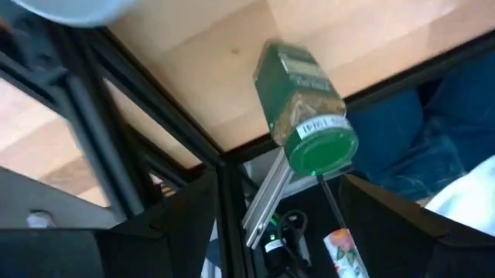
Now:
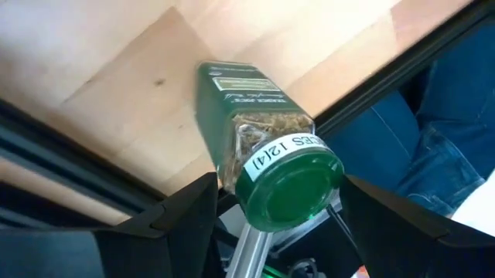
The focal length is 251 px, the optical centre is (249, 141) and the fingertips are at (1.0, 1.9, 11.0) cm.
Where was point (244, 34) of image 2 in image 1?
[308, 23]
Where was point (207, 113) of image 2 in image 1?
[269, 84]
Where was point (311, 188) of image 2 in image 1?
[333, 152]
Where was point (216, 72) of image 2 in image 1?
[284, 54]
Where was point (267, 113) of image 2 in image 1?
[317, 96]
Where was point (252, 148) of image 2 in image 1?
[303, 118]
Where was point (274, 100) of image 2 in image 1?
[322, 86]
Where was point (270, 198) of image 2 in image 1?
[306, 152]
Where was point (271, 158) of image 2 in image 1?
[316, 128]
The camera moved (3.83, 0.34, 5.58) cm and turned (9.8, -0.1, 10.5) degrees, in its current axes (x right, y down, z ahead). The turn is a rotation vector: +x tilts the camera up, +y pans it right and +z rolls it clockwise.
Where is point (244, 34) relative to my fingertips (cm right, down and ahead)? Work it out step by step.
Match in image 1: (308, 23)
Lens distortion: small
Corrected for the turn = (308, 23) rotated by (-9.8, 0.1, -10.5) degrees = (287, 64)
Parallax in x = 287 − 244 = 43 px
Pixels from centre = 287 − 249 = 38 px
Depth = (focal length × move right − pixels from centre × move ahead) / parallax = (251 × 3.83 − 38 × 5.58) / 43 = (961.33 − 212.04) / 43 = 749.29 / 43 = 17.4 cm
Right of the camera = (x − centre x) × depth / focal length = (244 − 249) × 17.4 / 251 = -0.3 cm
Down from the camera = (y − centre y) × depth / focal length = (34 − 141) × 17.4 / 251 = -7.4 cm
From the fingertips = (right, down, depth) − fingertips = (-0.3, -7.4, 17.4) − (1.0, 1.9, 11.0) = (-1.3, -9.3, 6.4) cm
Would the fingertips close on that exact spot? no
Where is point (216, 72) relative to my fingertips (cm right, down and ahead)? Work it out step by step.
Match in image 1: (284, 54)
Lens distortion: small
Corrected for the turn = (284, 54) rotated by (-9.8, 0.1, -10.5) degrees = (271, 95)
Parallax in x = 271 − 216 = 55 px
Pixels from centre = 271 − 249 = 22 px
Depth = (focal length × move right − pixels from centre × move ahead) / parallax = (251 × 3.83 − 22 × 5.58) / 55 = (961.33 − 122.76) / 55 = 838.57 / 55 = 15.2 cm
Right of the camera = (x − centre x) × depth / focal length = (216 − 249) × 15.2 / 251 = -2.0 cm
Down from the camera = (y − centre y) × depth / focal length = (72 − 141) × 15.2 / 251 = -4.2 cm
From the fingertips = (right, down, depth) − fingertips = (-2.0, -4.2, 15.2) − (1.0, 1.9, 11.0) = (-3.0, -6.1, 4.2) cm
Would the fingertips close on that exact spot? no
